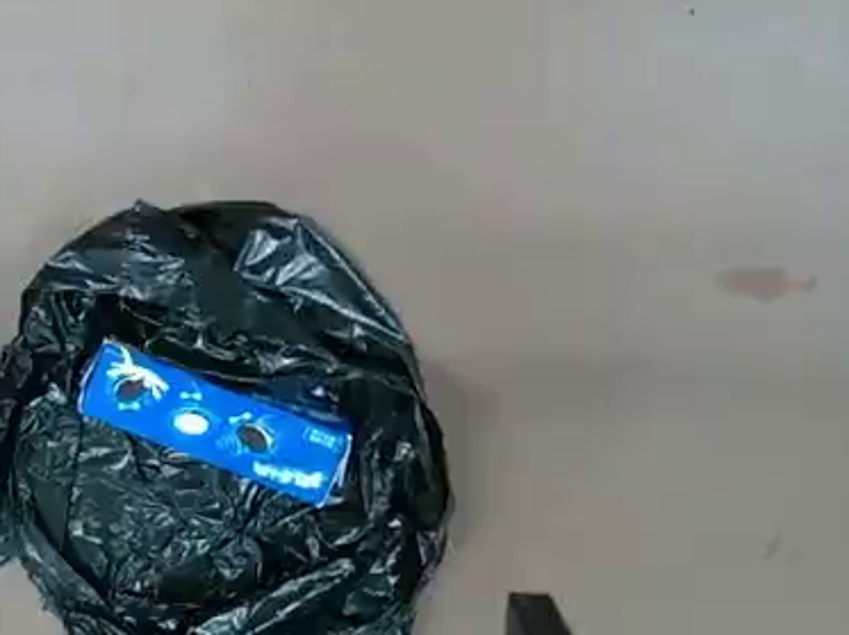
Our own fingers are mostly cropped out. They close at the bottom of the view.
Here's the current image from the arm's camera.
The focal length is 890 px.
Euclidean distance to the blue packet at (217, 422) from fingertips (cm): 42.7
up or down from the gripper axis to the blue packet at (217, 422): down
